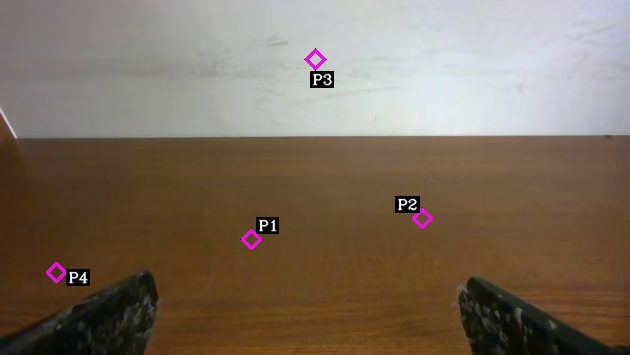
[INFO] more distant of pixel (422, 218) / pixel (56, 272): pixel (422, 218)
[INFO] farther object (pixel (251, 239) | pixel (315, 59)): pixel (315, 59)
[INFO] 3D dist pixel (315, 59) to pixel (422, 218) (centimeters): 32.8
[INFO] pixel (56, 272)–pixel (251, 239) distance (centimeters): 19.5
